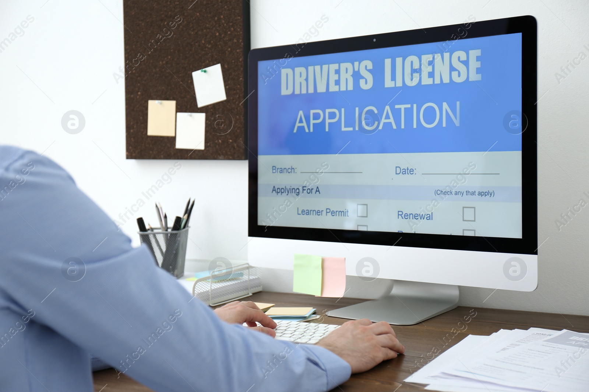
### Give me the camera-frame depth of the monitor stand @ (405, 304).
Looking through the camera, the monitor stand @ (405, 304) is about 50.3 inches away.

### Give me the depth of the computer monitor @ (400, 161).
Looking through the camera, the computer monitor @ (400, 161) is about 47.8 inches away.

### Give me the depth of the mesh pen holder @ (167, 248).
Looking through the camera, the mesh pen holder @ (167, 248) is about 58.5 inches away.

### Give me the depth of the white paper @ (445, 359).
Looking through the camera, the white paper @ (445, 359) is about 39.5 inches away.

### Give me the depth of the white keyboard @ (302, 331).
Looking through the camera, the white keyboard @ (302, 331) is about 44.1 inches away.

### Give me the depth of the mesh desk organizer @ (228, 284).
Looking through the camera, the mesh desk organizer @ (228, 284) is about 54.5 inches away.

